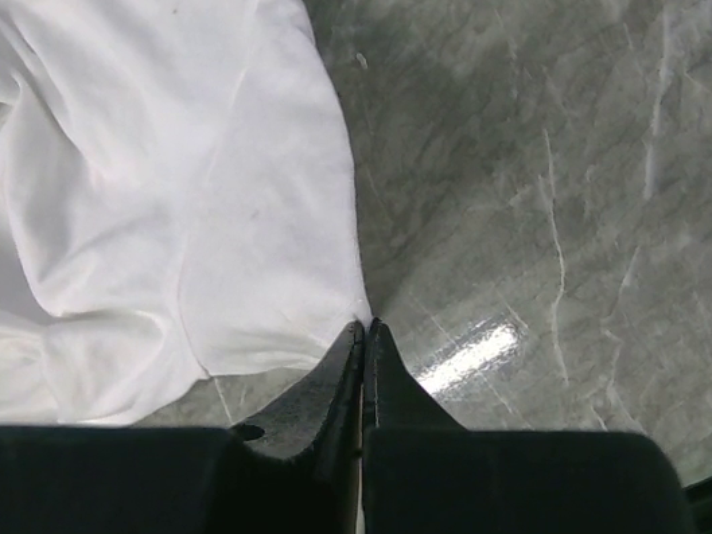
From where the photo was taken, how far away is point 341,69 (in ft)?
0.91

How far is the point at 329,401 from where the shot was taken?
0.09 metres

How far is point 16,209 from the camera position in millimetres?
312

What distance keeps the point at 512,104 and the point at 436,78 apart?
0.130 feet

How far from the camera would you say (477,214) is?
0.887 feet

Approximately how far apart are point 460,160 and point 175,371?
0.669ft

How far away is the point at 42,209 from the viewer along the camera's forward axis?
313mm

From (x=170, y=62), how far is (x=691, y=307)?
0.962ft

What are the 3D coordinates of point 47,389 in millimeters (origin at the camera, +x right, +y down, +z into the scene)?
(-212, 84, 373)

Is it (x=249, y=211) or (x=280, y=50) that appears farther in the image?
(x=249, y=211)

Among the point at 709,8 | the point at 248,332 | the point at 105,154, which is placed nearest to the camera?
the point at 709,8

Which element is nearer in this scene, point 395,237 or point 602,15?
point 602,15

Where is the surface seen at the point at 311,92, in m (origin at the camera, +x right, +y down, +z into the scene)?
(-0.020, -0.079, 0.240)

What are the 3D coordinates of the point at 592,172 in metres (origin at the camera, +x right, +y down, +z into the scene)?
(0.113, -0.045, 0.247)

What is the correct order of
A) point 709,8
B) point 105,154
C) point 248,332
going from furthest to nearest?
point 105,154 → point 248,332 → point 709,8

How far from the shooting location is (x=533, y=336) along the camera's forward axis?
0.27 meters

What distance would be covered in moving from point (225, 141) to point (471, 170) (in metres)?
0.13

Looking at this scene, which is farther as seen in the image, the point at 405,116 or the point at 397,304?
the point at 397,304

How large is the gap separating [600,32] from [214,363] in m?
0.26

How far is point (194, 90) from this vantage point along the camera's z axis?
11.06 inches

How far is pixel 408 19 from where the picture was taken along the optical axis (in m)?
0.26

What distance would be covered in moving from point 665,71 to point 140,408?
0.34m

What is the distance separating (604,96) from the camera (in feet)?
0.78
